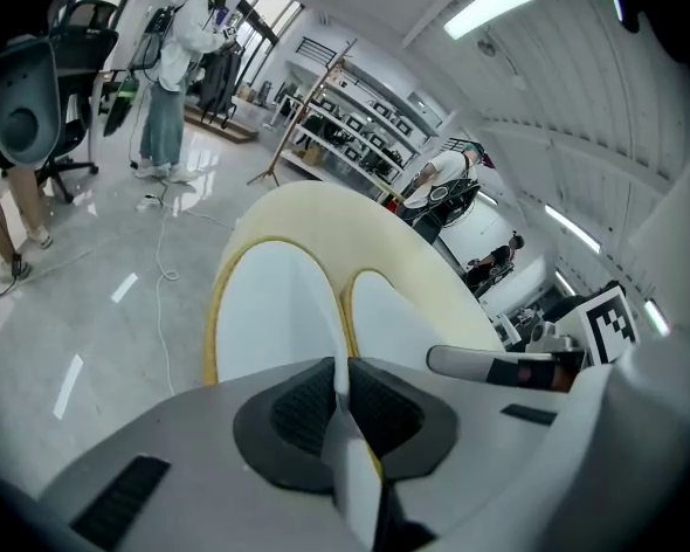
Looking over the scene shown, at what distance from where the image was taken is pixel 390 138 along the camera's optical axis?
7.987ft

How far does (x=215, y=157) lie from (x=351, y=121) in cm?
194.4

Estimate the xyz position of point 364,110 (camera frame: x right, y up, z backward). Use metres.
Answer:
(0.299, 2.488, -2.043)

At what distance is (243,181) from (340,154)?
1.618 m

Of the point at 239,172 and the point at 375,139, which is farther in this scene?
the point at 375,139

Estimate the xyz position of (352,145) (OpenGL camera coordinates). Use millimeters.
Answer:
(128, 2089, -2427)

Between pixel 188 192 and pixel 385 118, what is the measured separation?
8.806ft

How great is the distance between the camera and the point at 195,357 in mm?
609

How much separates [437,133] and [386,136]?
870 millimetres

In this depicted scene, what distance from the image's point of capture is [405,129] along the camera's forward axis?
2.164 m

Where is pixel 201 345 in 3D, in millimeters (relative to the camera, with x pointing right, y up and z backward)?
(-661, -328, -654)

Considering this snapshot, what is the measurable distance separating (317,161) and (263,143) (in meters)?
1.176

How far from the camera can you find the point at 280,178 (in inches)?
83.87

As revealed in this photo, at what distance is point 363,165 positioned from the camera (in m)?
2.782

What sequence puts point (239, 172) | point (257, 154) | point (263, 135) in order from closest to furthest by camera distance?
1. point (239, 172)
2. point (257, 154)
3. point (263, 135)

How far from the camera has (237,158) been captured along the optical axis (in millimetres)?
1829

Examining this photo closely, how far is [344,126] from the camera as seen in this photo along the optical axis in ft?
6.959

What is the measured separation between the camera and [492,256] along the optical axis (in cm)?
217.8

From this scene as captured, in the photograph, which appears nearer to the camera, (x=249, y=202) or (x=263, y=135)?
(x=249, y=202)

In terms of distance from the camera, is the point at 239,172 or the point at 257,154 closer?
the point at 239,172

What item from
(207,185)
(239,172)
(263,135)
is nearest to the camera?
(207,185)

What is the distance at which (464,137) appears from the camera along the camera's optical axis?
5128 millimetres

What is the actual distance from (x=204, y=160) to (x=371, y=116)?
2.391 metres
